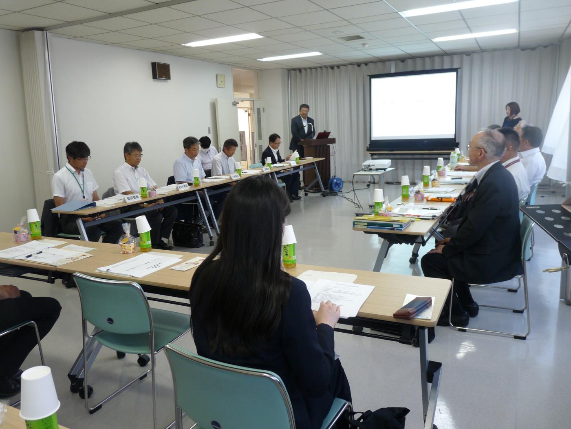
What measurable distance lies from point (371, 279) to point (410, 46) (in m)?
6.97

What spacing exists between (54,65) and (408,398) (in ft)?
19.6

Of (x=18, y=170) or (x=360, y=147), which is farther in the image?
(x=360, y=147)

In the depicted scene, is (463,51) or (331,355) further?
(463,51)

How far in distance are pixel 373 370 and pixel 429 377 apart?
32.8 inches

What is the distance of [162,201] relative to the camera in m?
4.82

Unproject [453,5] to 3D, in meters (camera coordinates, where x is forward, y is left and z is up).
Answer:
(5.13, -2.00, 2.48)

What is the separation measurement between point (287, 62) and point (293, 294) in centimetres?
883

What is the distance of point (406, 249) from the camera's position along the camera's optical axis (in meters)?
4.83

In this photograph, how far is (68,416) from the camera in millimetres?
2141

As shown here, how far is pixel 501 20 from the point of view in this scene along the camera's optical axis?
588cm

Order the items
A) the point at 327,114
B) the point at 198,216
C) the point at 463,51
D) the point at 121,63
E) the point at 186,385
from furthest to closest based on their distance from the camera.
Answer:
the point at 327,114 > the point at 463,51 > the point at 121,63 > the point at 198,216 > the point at 186,385

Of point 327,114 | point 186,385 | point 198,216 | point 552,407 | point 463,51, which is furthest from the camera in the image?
point 327,114

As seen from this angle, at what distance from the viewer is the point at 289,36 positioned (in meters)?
6.47

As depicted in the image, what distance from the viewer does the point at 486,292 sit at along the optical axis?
137 inches

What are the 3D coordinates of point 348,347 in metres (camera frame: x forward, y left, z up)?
(2.72, -0.40, -0.84)

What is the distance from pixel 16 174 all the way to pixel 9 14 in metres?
2.02

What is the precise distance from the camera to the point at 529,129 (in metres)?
4.32

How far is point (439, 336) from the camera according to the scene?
2.81 metres

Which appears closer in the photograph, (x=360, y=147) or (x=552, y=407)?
(x=552, y=407)

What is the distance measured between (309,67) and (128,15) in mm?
5730

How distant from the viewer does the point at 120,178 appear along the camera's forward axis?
4.82 m

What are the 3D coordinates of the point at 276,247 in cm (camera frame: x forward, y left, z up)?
(119, 3, -9)
